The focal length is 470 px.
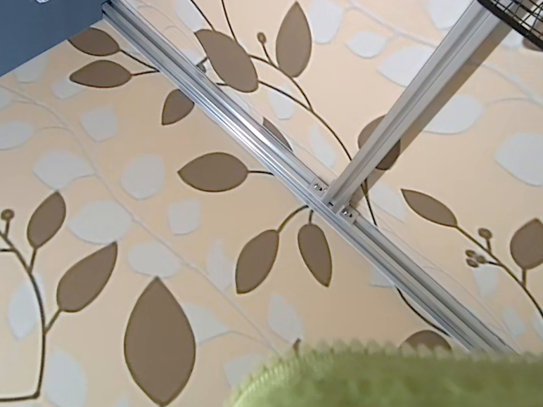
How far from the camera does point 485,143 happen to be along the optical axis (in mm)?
561

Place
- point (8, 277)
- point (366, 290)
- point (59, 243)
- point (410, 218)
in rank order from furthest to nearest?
1. point (366, 290)
2. point (410, 218)
3. point (59, 243)
4. point (8, 277)

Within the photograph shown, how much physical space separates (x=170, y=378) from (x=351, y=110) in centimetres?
41.2

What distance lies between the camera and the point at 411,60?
552mm

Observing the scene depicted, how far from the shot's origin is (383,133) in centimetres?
60.9

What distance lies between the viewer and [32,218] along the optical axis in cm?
64.7

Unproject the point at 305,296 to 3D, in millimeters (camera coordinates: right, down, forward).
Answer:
(49, 129, 722)

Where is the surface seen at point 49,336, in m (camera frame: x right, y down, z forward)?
(-0.285, 0.158, 0.592)

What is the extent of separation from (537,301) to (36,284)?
0.66 m

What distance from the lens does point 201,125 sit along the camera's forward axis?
80.2cm

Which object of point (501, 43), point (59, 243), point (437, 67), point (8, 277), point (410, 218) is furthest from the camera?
point (410, 218)

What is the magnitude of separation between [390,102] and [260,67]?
212mm

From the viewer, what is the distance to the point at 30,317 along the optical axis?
1.950 feet

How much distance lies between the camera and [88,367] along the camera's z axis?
59.1 cm

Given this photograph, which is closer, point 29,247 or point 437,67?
point 437,67

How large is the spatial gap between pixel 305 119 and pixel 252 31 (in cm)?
14.7

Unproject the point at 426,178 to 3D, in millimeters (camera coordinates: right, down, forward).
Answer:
(204, -34, 645)

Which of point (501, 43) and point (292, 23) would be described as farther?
point (292, 23)

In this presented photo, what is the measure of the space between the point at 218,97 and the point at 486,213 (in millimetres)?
443

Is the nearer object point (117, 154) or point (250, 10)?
point (250, 10)

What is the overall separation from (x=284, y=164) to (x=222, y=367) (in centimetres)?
31.5

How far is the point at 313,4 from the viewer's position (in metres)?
0.59

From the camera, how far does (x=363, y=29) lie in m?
0.57
